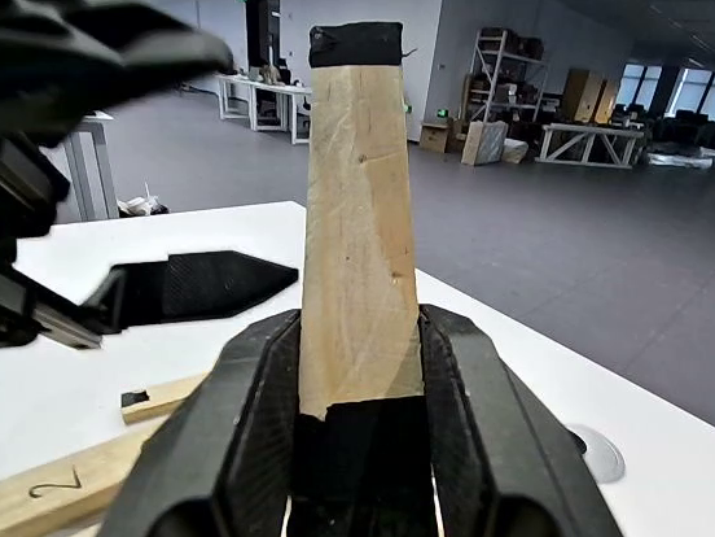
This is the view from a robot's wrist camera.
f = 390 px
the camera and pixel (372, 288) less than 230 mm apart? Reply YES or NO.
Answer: YES
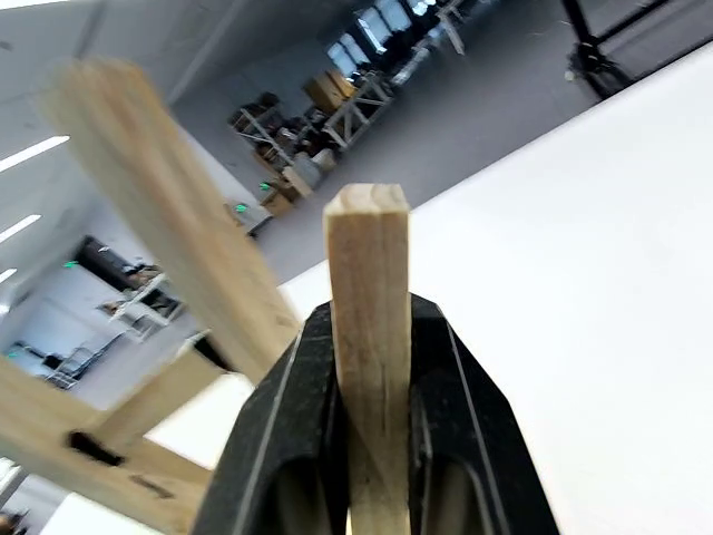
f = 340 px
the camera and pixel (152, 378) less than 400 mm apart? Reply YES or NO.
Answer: YES
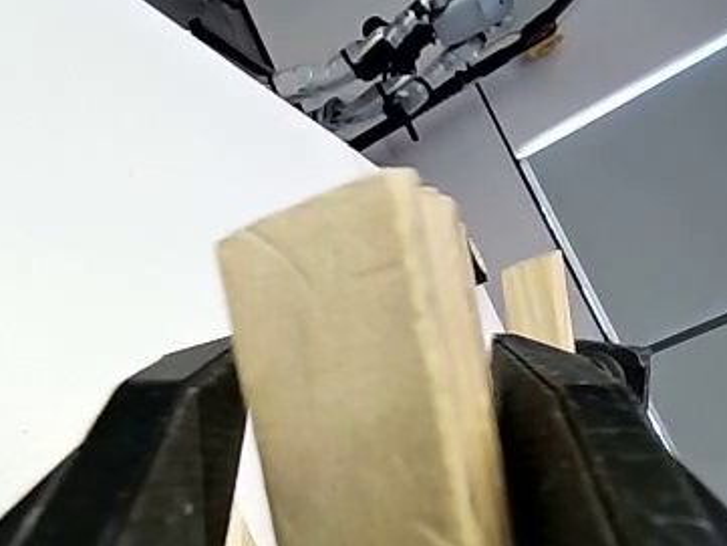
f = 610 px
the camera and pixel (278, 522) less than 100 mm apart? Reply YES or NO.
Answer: YES
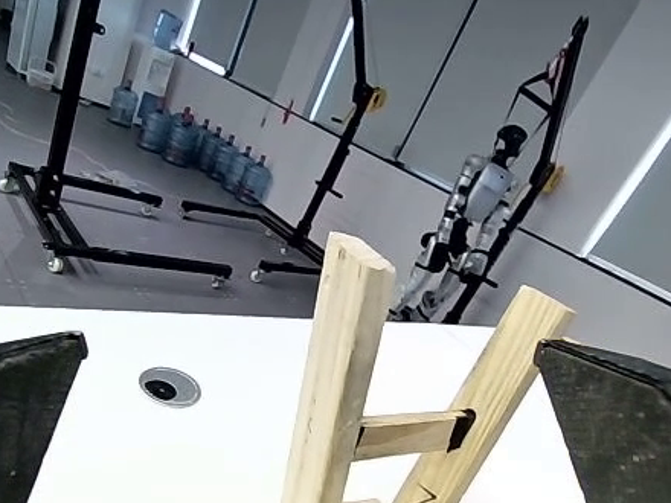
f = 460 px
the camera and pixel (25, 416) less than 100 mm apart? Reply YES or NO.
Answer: YES
